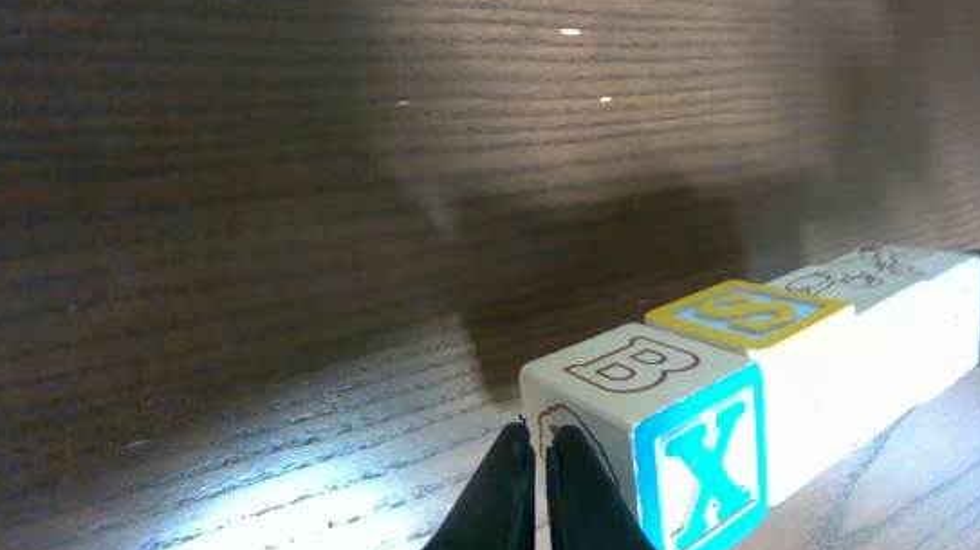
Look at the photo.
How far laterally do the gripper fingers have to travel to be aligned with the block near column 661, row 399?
right: 1.8cm
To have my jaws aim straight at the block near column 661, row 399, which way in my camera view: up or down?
up
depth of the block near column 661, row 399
around 8.7cm
